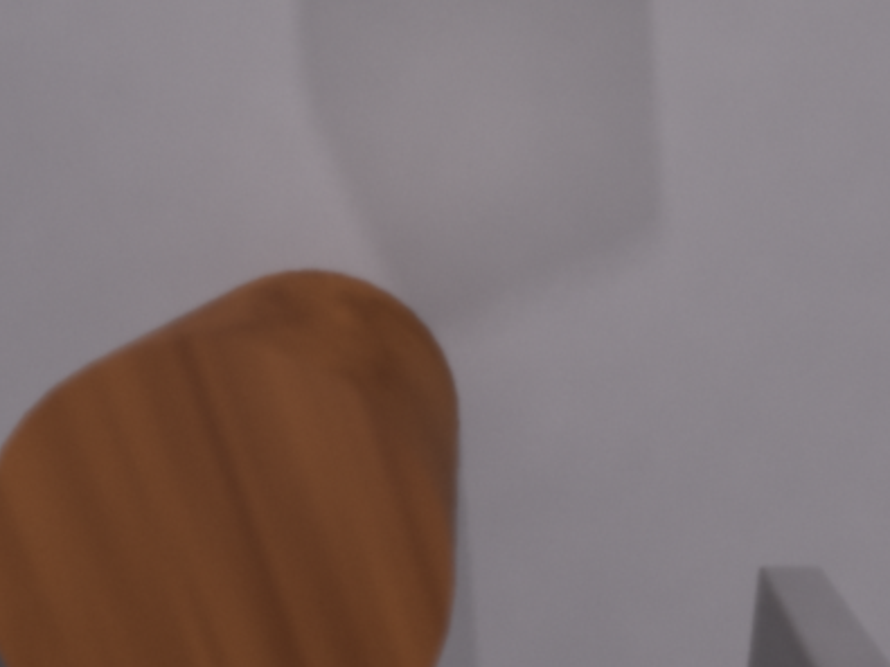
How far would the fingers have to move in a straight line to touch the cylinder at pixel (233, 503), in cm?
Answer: About 2.5 centimeters straight-line.
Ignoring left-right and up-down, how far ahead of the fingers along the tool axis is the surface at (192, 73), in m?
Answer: Approximately 0.040 meters.
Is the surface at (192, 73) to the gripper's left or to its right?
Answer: Going by the photo, left.
